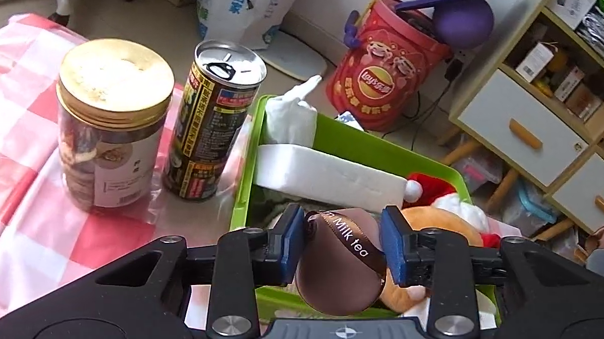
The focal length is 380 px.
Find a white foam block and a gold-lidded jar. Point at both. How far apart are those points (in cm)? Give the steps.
White foam block: at (302, 173), depth ~ 23.5 cm
Gold-lidded jar: at (114, 86), depth ~ 20.5 cm
Offset across the image ~ 13.0 cm
Depth offset = 23.5 - 20.5 = 3.0 cm
Distance = sqrt(offset across the image**2 + depth offset**2) = sqrt(13.0**2 + 3.0**2) = 13.3 cm
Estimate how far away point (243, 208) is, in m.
0.247
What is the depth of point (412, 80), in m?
1.066
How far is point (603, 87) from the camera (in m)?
0.961
